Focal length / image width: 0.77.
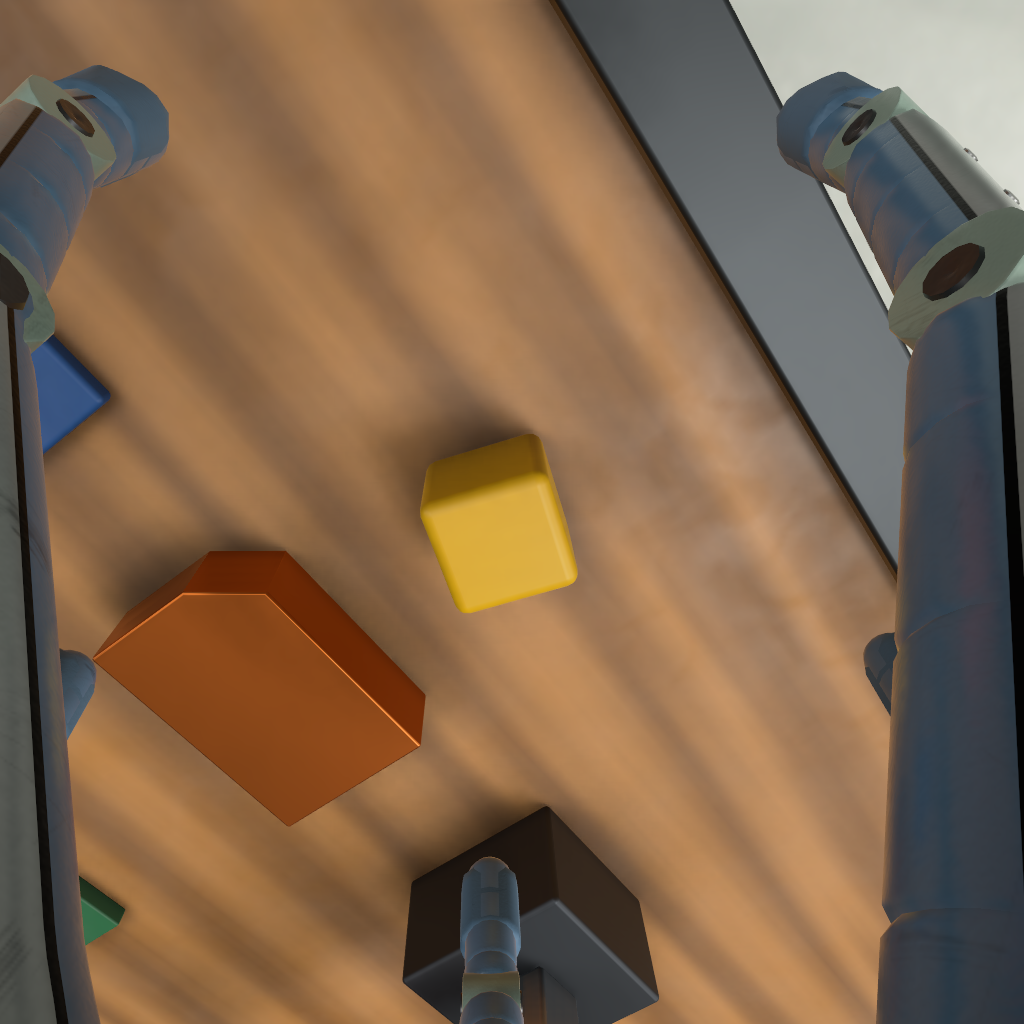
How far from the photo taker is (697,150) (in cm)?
20.9

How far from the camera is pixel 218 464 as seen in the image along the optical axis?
25.4cm

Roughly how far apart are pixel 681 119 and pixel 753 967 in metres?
0.352

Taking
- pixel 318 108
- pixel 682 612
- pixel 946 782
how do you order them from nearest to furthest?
pixel 946 782
pixel 318 108
pixel 682 612

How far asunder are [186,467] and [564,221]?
0.456ft

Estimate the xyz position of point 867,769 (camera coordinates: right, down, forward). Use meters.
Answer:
(0.141, 0.102, 0.316)

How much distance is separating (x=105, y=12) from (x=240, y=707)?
198 mm

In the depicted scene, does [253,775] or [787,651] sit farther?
[787,651]

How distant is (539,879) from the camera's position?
0.289 meters

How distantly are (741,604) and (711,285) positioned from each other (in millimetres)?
112

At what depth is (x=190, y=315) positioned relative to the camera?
23.4cm

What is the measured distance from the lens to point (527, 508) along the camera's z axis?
0.222 m

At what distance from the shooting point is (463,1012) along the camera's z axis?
0.172m

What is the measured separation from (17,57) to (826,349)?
231 mm

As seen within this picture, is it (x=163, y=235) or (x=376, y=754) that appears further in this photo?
(x=376, y=754)

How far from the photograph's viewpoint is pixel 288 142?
0.216 metres

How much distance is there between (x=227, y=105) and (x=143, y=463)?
0.109 metres

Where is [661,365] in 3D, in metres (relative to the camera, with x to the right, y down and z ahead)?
(0.046, -0.045, 0.245)

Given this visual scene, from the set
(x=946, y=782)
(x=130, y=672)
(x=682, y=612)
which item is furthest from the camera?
(x=682, y=612)

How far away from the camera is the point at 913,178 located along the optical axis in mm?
86

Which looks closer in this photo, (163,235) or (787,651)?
(163,235)

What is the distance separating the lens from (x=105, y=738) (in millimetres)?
297

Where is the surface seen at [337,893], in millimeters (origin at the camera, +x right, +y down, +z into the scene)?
(-73, 160, 335)
